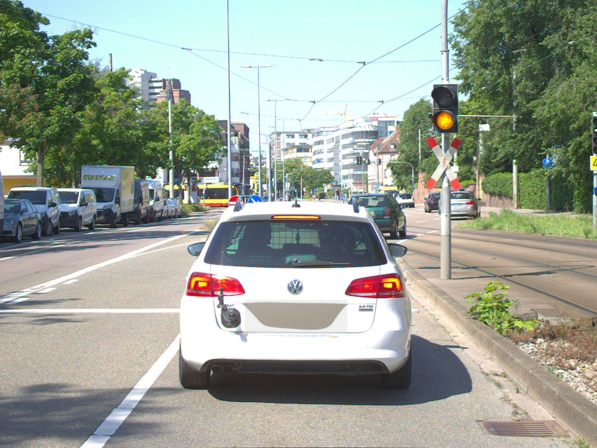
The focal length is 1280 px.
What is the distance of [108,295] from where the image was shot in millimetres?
18951

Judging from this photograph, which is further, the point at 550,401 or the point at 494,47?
the point at 494,47

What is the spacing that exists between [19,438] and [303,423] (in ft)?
6.17

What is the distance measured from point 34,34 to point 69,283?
19200mm

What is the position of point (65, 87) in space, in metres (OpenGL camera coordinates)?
(-11.35, 6.61, -62.27)

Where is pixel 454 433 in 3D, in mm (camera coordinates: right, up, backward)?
(1016, -1360, -8345)

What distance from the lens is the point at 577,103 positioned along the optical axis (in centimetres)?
5823

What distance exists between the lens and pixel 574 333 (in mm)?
13400

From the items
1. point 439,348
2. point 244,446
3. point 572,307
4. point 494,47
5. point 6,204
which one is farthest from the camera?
point 494,47

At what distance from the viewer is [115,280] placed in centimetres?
2250

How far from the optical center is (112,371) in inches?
428

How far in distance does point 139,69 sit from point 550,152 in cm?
2691

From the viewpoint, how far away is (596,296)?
1686 cm

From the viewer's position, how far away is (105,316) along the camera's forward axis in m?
15.9

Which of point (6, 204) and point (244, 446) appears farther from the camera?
point (6, 204)

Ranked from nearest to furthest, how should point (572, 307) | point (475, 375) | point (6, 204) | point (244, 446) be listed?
point (244, 446) → point (475, 375) → point (572, 307) → point (6, 204)

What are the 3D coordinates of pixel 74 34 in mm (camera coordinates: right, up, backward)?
(-11016, 9215, -62803)

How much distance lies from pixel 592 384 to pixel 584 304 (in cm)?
580

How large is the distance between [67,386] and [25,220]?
3397 centimetres

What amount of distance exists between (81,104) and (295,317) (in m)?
54.2

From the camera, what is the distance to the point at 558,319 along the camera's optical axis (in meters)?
13.9

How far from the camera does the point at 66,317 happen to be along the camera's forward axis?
51.3 feet

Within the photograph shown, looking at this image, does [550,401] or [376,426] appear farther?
[550,401]
